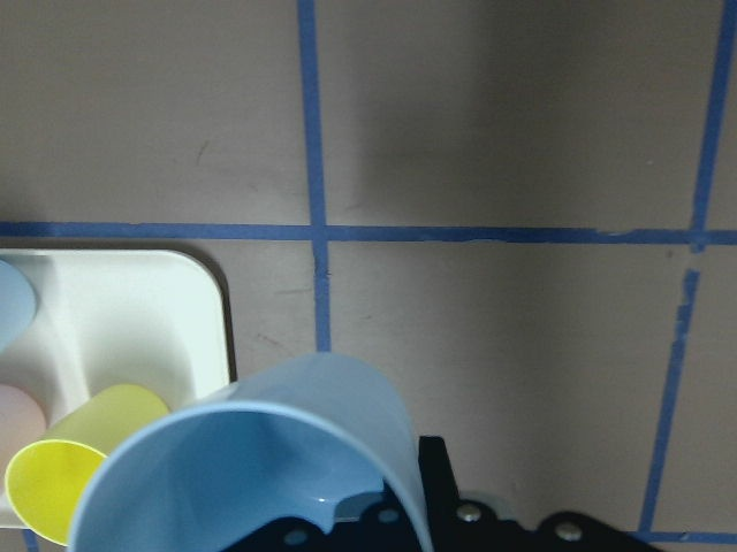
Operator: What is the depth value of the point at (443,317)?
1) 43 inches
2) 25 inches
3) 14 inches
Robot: 3
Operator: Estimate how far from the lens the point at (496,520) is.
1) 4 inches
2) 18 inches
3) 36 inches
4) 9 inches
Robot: 1
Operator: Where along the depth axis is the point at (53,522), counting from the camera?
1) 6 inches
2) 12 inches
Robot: 2
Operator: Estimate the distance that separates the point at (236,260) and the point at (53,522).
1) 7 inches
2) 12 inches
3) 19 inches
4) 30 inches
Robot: 1
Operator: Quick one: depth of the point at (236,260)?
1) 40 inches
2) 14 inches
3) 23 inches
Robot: 2
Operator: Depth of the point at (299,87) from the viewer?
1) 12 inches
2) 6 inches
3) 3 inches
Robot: 1
